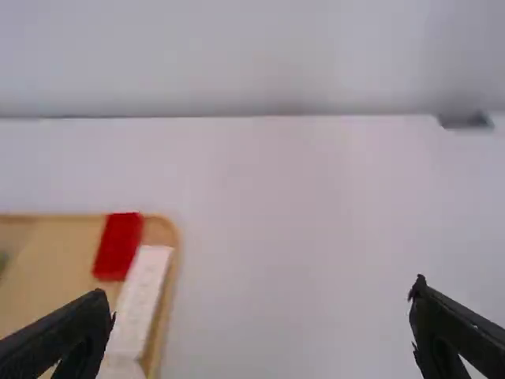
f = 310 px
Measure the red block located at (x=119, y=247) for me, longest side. about 6.8 cm
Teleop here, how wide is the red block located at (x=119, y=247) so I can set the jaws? about 3.5 cm
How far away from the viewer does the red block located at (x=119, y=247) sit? about 29.0 cm
